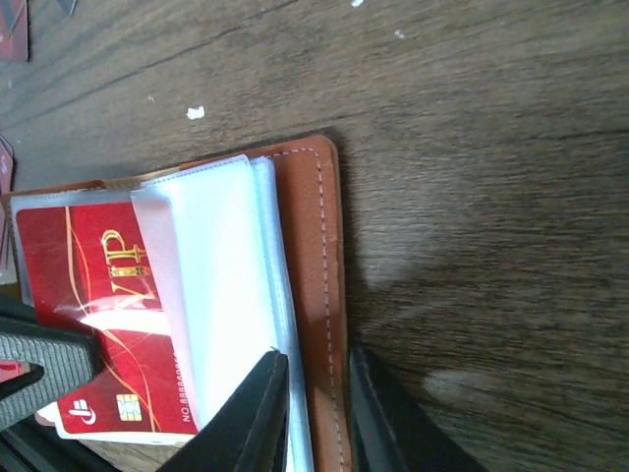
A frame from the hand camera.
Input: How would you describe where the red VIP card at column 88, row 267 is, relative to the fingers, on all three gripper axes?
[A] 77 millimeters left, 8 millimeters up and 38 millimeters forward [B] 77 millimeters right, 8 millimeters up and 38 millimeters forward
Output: A
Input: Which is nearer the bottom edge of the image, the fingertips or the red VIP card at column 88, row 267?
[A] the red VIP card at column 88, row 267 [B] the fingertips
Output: B
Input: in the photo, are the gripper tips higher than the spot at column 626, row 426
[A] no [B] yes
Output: B
